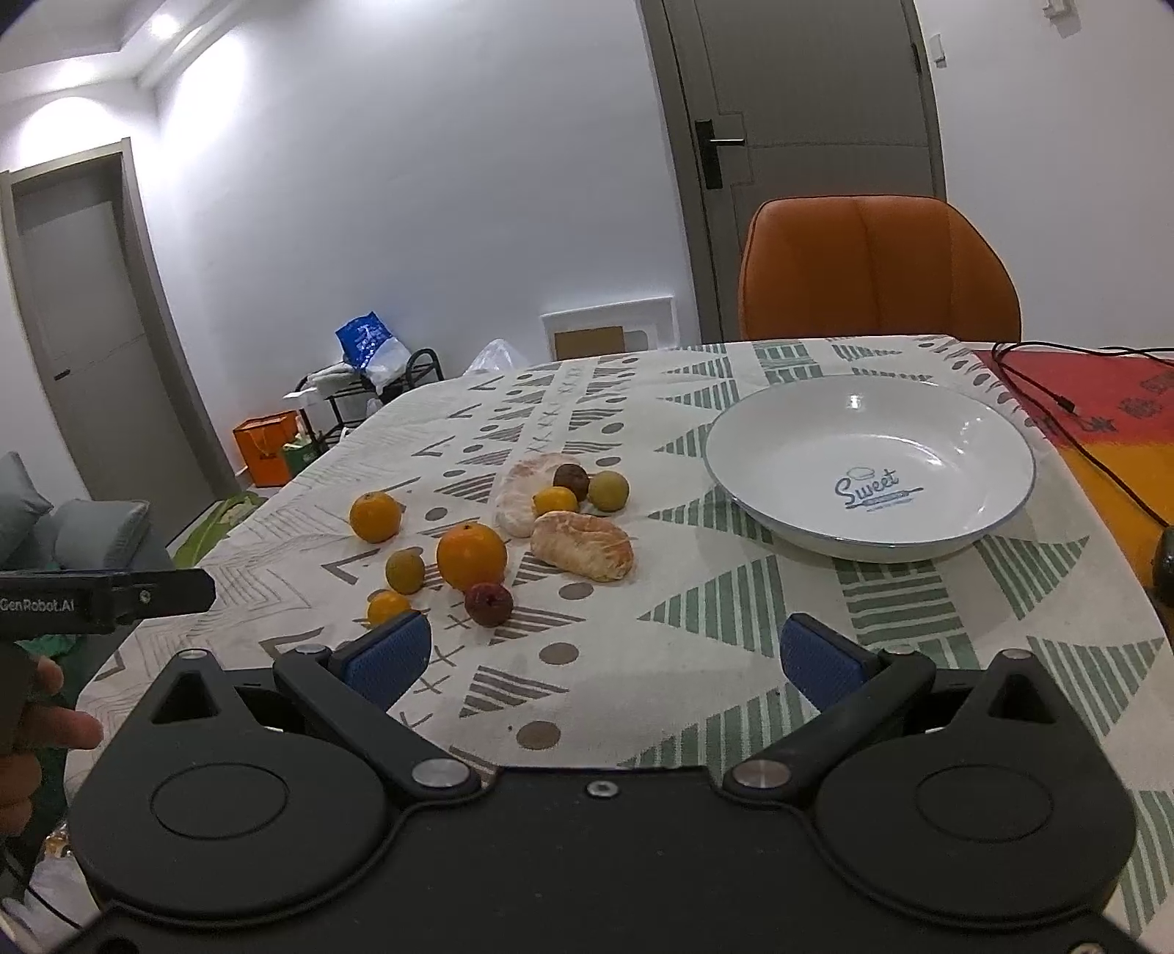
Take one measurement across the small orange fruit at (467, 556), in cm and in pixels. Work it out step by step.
True size: about 4.2 cm
Edge pixels: (436, 564), (505, 547)
Size in the image = sqrt((505 - 436)^2 + (564 - 547)^2) = 71 px
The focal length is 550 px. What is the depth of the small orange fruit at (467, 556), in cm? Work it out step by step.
Depth = focal length * true size / size in the image = 550 * 4.2 / 71 = 32.5 cm
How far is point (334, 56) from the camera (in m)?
1.428
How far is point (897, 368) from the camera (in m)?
0.466
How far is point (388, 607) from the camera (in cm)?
28.2
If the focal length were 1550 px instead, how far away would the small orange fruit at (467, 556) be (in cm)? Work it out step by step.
Depth = focal length * true size / size in the image = 1550 * 4.2 / 71 = 91.7 cm
